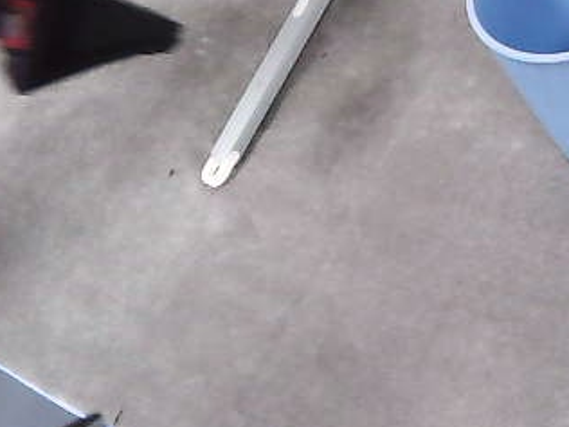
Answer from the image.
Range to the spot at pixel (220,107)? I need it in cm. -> The depth is 54.1 cm.
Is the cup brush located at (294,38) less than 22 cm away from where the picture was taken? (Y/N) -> N
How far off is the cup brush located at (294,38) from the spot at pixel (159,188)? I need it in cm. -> Estimated: 12.7 cm.
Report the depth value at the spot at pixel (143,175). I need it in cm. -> Close to 54.8 cm.
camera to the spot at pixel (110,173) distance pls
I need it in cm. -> 56.5 cm or so.
